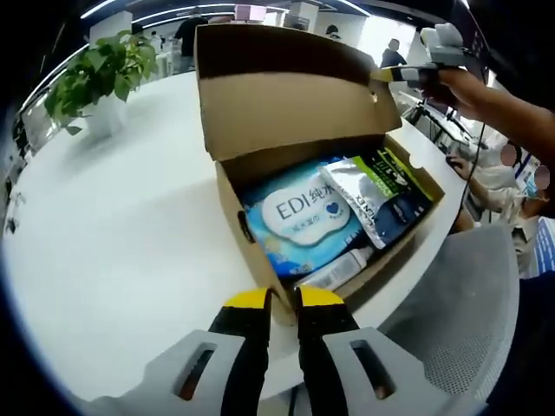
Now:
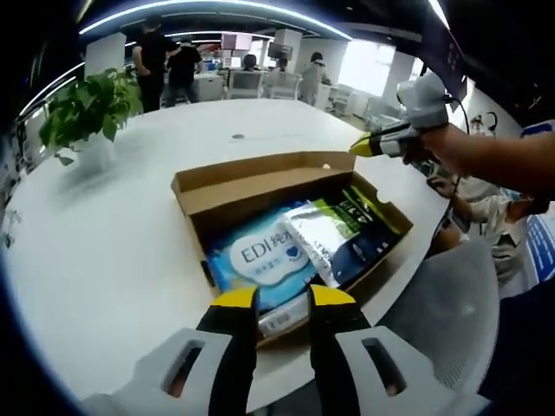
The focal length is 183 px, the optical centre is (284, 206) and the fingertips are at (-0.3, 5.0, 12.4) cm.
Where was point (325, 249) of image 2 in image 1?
[368, 206]
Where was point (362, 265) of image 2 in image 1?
[403, 227]
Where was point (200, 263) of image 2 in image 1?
[236, 215]
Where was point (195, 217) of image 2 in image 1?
[227, 164]
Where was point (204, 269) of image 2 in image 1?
[240, 221]
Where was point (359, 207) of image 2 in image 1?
[394, 169]
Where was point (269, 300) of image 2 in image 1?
[307, 262]
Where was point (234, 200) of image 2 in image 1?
[271, 147]
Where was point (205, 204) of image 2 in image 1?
[238, 149]
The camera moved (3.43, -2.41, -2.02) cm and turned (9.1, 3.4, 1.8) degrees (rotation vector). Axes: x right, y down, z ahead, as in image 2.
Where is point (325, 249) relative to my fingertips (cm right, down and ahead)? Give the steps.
In image 1: (368, 206)
Lens distortion: too large to triangulate
Depth by eye ≈ 21.5 cm
Right of the camera ≈ 5.0 cm
Down from the camera ≈ 5.2 cm
From the fingertips = (right, down, depth) - fingertips = (5.0, 5.2, 21.5) - (-0.3, 5.0, 12.4) = (5.3, 0.2, 9.1) cm
Is that point where the fingertips would close? no
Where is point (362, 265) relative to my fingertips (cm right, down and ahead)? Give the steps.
In image 1: (403, 227)
Lens distortion: too large to triangulate
Depth by eye ≈ 20.4 cm
Right of the camera ≈ 9.6 cm
Down from the camera ≈ 7.3 cm
From the fingertips = (right, down, depth) - fingertips = (9.6, 7.3, 20.4) - (-0.3, 5.0, 12.4) = (9.9, 2.3, 8.0) cm
Is that point where the fingertips would close? no
